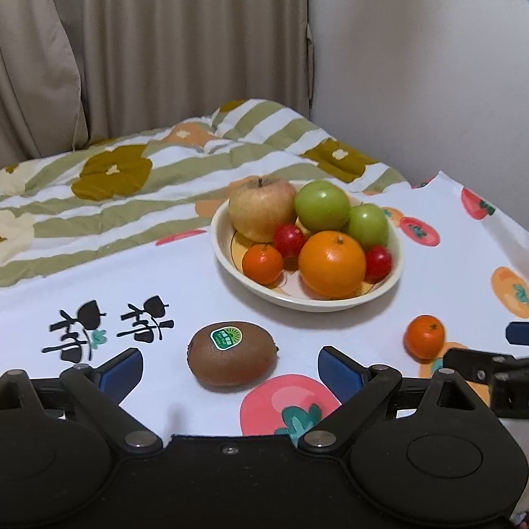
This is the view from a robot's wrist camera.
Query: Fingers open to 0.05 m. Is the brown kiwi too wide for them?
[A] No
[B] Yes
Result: B
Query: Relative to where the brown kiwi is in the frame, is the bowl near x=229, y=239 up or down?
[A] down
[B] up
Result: B
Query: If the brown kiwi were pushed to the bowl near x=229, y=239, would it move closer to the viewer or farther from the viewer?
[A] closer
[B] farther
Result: B
